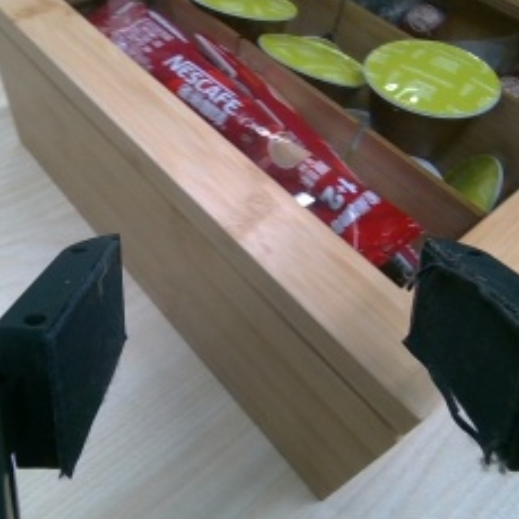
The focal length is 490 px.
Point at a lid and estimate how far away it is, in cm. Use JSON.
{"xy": [427, 75], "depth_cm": 19.4}
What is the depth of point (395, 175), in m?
0.176
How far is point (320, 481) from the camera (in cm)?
16.2
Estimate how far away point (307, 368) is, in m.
0.132
